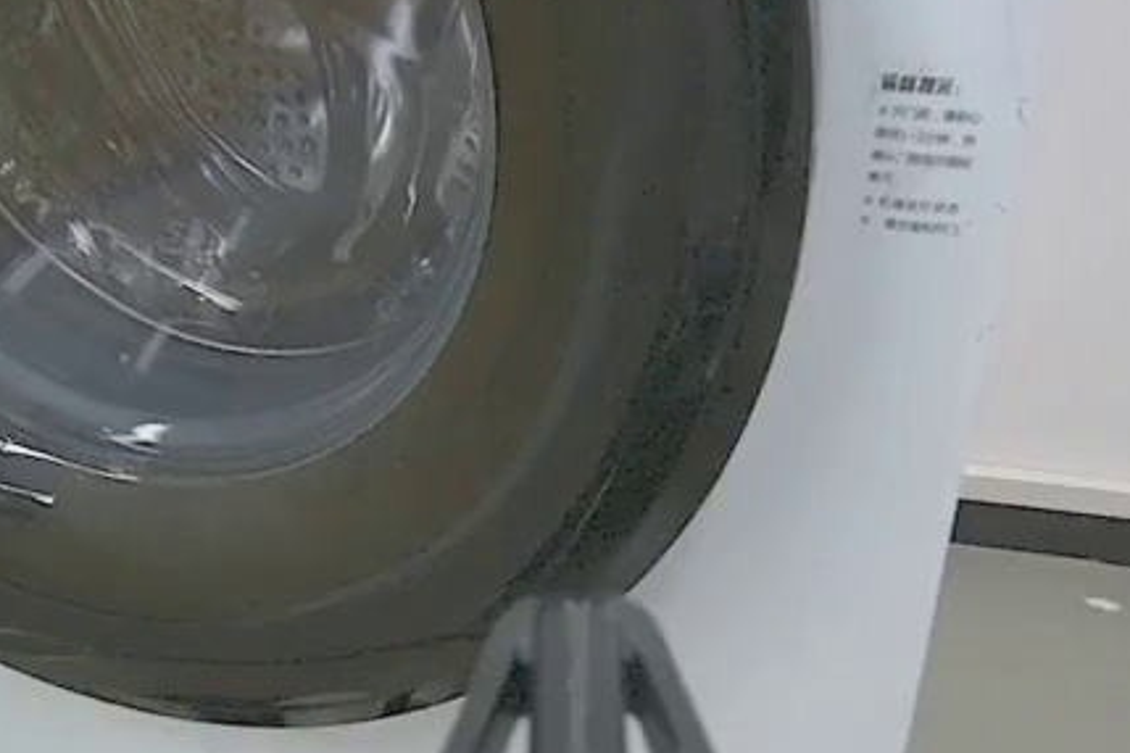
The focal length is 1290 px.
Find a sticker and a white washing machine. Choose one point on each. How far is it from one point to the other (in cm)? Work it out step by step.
Sticker: pixel (928, 117), depth ≈ 36.5 cm
White washing machine: pixel (235, 77), depth ≈ 45.7 cm
Gap in the image plane ≈ 22.3 cm
Depth gap = 45.7 − 36.5 = 9.2 cm
Straight-line distance = √(gap in the image plane² + depth gap²) = √(22.3² + 9.2²) = 24.1 cm
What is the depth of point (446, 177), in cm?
44.2
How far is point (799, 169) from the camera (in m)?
0.34
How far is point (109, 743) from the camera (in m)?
0.62
